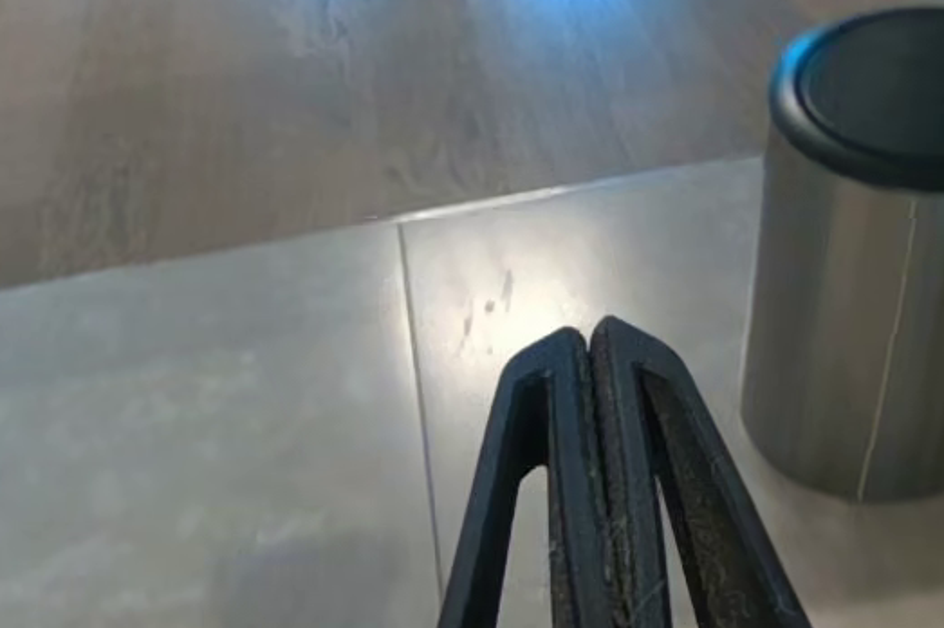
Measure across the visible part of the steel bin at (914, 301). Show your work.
True size ~ 36.1 cm
Endpoints: (896, 501), (942, 7)
Size in the image = sqrt((942 - 896)**2 + (501 - 7)**2) = 496 px
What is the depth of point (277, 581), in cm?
91.8
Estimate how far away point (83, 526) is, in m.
0.98
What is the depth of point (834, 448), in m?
0.88
